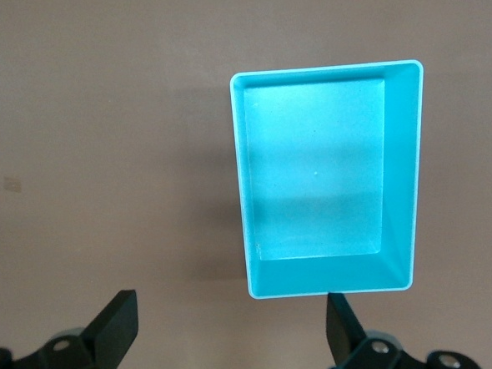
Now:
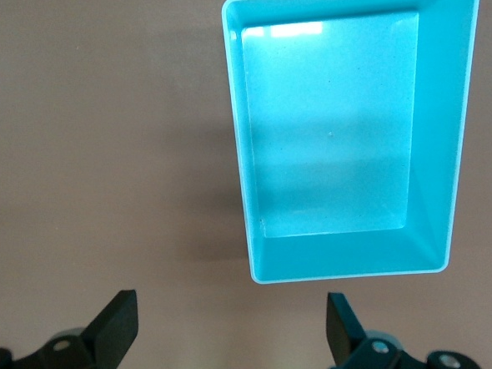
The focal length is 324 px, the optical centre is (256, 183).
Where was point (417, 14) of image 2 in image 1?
[383, 81]
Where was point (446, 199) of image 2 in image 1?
[409, 228]
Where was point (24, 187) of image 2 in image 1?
[54, 213]
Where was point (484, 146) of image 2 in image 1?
[442, 185]
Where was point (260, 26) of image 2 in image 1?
[259, 87]
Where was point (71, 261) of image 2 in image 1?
[89, 280]
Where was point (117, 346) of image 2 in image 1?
on the gripper
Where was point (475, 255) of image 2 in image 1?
[441, 277]
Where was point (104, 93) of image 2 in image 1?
[129, 136]
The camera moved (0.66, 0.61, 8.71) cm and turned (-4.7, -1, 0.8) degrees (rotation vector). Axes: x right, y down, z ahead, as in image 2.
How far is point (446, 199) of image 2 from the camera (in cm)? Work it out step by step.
In image 1: (409, 228)
Lens distortion: small
Without the rotation = (409, 228) rotated by (4.7, 1, -0.8) degrees = (415, 199)
Parallax in x = 415 - 446 = -31 px
Pixels from centre = 415 - 256 = 159 px
Depth = (focal length · move right - pixels from centre · move ahead) / parallax = (324 · 0.66 - 159 · 8.71) / (-31) = (213.84 - 1384.89) / (-31) = -1171.05 / (-31) = 37.8 cm
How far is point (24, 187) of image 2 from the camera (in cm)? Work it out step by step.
In image 1: (54, 213)
Lens distortion: small
Without the rotation = (54, 213) rotated by (4.7, 1, -0.8) degrees = (63, 189)
Parallax in x = 63 - 24 = 39 px
Pixels from centre = 63 - 256 = -193 px
Depth = (focal length · move right - pixels from centre · move ahead) / parallax = (324 · 0.66 - (-193) · 8.71) / 39 = (213.84 - (-1681.03)) / 39 = 1894.87 / 39 = 48.6 cm
